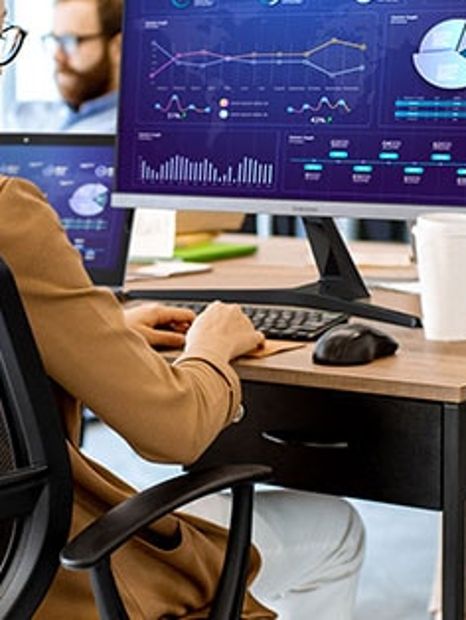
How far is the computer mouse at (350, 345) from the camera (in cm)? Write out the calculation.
Endpoints: (313, 346), (398, 346)
True size ≈ 10.2 cm
Size in the image = 398 - 313 = 85 px
Focal length ≈ 1770 px
Distance from the camera = focal length · true size / size in the image = 1770 · 10.2 / 85 = 212.4 cm
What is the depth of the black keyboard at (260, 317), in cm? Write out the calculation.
Endpoints: (168, 304), (347, 321)
True size ≈ 24.1 cm
Size in the image = √((347 - 168)² + (321 - 304)²) = 180 px
Distance from the camera = focal length · true size / size in the image = 1770 · 24.1 / 180 = 237.0 cm
